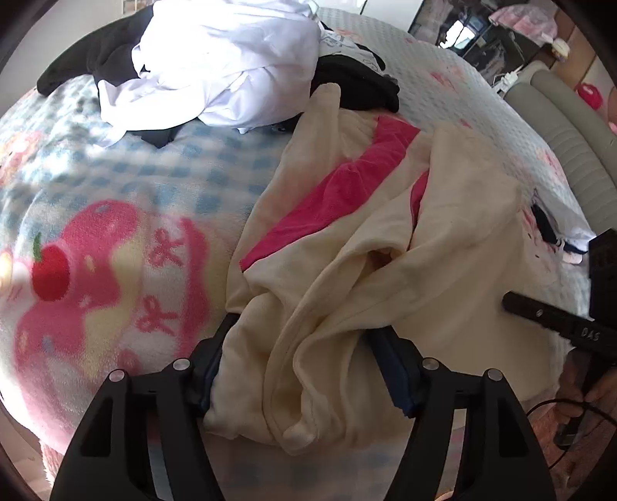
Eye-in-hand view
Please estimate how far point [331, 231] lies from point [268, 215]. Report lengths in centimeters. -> Approximately 3.5 centimeters.
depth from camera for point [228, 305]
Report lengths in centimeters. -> Roughly 10.1 centimeters.
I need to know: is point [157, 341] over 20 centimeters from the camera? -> no
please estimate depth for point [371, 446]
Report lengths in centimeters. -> Roughly 8.6 centimeters from the viewpoint.
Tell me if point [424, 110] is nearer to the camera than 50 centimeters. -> yes
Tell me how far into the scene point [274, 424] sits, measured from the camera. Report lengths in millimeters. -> 75 millimeters.
